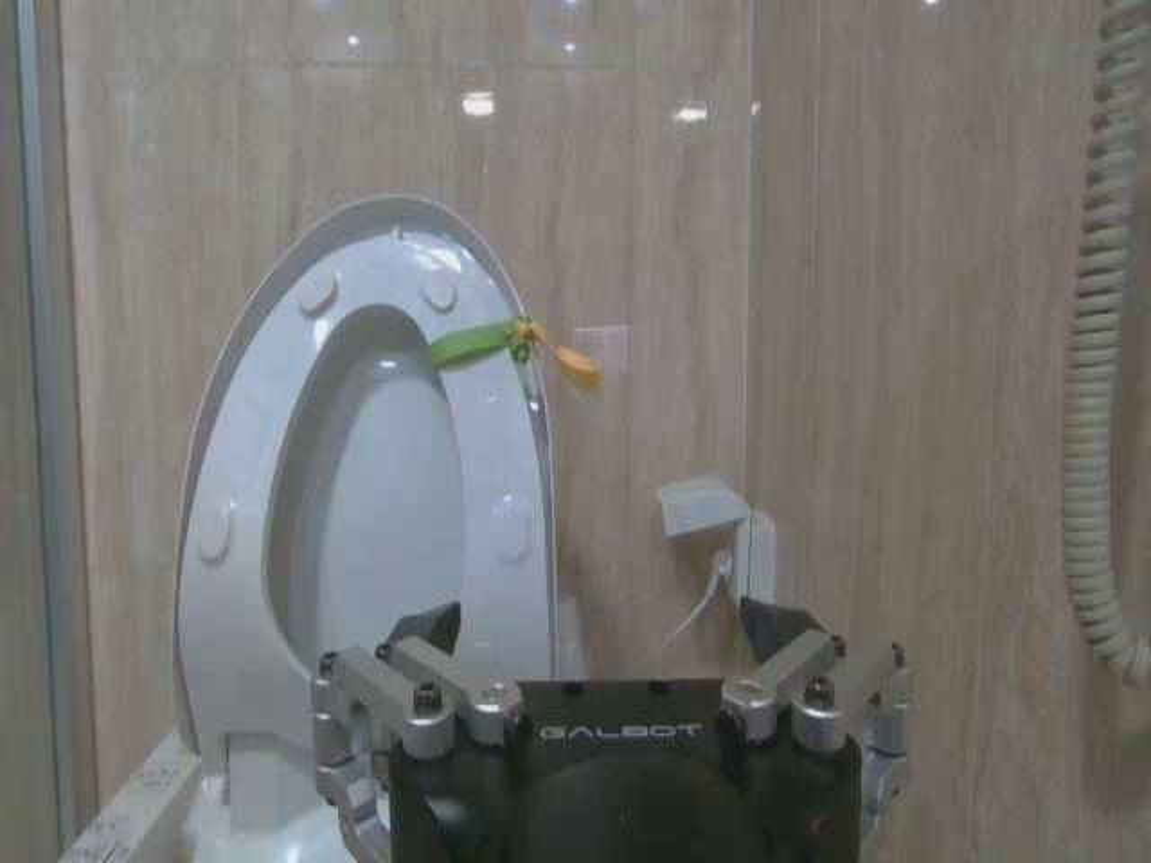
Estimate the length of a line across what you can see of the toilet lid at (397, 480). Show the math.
True size ≈ 37.0 cm
Opposite edges: (184, 487), (551, 476)
Size in pixels = √((551 - 184)² + (487 - 476)²) = 367 px
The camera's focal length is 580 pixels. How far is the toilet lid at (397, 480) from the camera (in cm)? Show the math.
Distance from the camera = focal length × true size / size in pixels = 580 × 37.0 / 367 = 58.5 cm
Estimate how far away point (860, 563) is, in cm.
56.6
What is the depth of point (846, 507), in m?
0.596
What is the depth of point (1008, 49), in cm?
38.5
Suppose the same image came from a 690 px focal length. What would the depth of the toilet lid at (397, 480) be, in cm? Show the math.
Distance from the camera = focal length × true size / size in pixels = 690 × 37.0 / 367 = 69.6 cm
